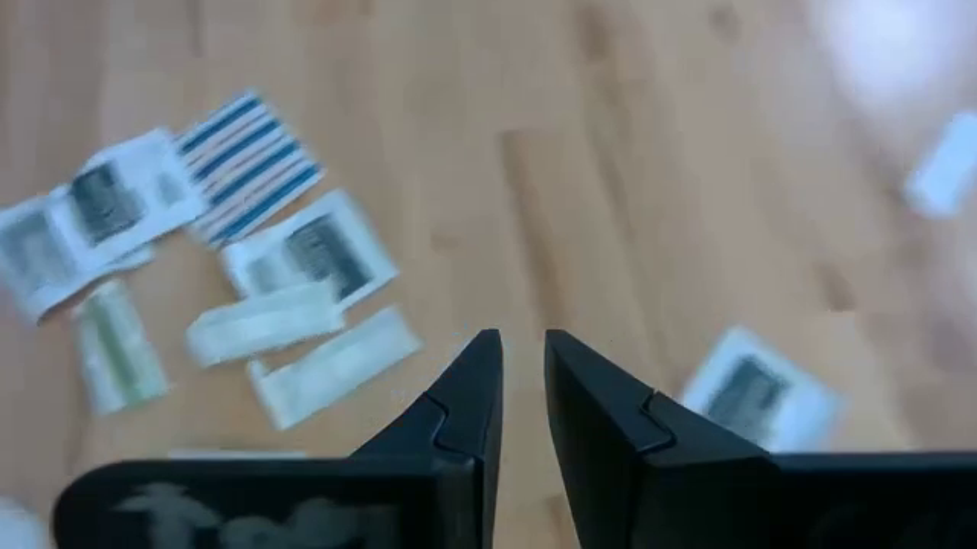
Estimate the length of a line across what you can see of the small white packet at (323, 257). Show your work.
Real span ≈ 5.5 cm
Edge pixels: (252, 297), (371, 232)
Span in pixels = √((371 − 252)² + (297 − 232)²) = 136 px
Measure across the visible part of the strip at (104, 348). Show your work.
Real span ≈ 2.5 cm
Edge pixels: (81, 357), (144, 335)
Span in pixels = √((144 − 81)² + (357 − 335)²) = 67 px
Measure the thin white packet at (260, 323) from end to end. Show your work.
Real span ≈ 5.8 cm
Edge pixels: (188, 344), (334, 303)
Span in pixels = √((334 − 188)² + (344 − 303)²) = 152 px
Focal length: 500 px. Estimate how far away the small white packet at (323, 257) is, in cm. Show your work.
Distance from the camera = focal length × real span ÷ span in pixels = 500 × 5.5 ÷ 136 = 20.2 cm
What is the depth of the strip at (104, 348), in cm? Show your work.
Distance from the camera = focal length × real span ÷ span in pixels = 500 × 2.5 ÷ 67 = 18.7 cm
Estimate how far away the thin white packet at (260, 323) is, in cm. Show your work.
Distance from the camera = focal length × real span ÷ span in pixels = 500 × 5.8 ÷ 152 = 19.1 cm
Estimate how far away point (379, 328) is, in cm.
19.9
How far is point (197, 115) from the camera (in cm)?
22.7
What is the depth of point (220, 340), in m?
0.194
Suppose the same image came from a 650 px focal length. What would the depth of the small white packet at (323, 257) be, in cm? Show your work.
Distance from the camera = focal length × real span ÷ span in pixels = 650 × 5.5 ÷ 136 = 26.3 cm
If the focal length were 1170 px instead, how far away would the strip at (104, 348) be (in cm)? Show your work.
Distance from the camera = focal length × real span ÷ span in pixels = 1170 × 2.5 ÷ 67 = 43.7 cm
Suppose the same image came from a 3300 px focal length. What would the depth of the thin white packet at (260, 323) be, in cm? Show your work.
Distance from the camera = focal length × real span ÷ span in pixels = 3300 × 5.8 ÷ 152 = 125.9 cm
